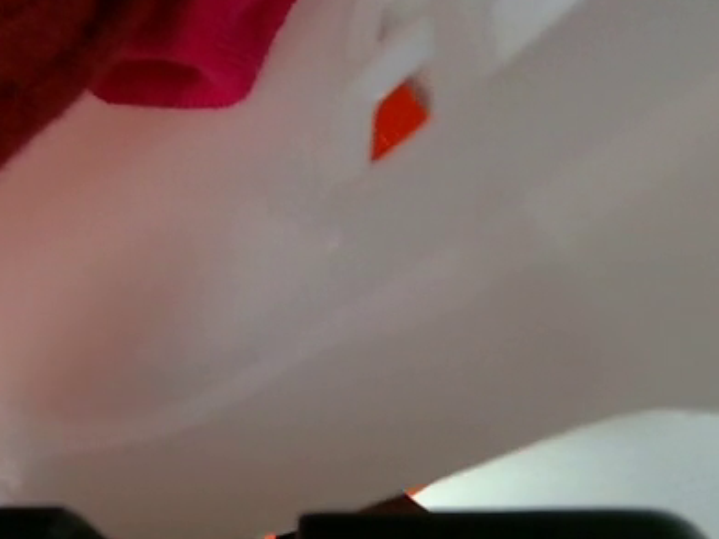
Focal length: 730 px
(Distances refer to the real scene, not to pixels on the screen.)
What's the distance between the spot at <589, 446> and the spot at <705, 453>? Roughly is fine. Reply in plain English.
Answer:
I'd say 27 millimetres.
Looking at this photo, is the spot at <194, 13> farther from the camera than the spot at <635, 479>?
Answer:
no
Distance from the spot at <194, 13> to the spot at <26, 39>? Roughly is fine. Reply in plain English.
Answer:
Around 26 millimetres.
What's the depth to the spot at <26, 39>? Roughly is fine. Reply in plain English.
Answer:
I'd say 77 millimetres.
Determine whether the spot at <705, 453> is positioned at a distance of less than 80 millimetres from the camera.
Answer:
no
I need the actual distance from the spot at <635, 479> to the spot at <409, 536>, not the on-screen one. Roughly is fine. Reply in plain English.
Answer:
The distance is about 185 millimetres.
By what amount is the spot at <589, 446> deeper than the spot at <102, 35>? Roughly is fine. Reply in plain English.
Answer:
Estimated 110 millimetres.
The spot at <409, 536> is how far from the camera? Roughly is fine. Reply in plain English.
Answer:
The spot at <409, 536> sits about 33 millimetres away.
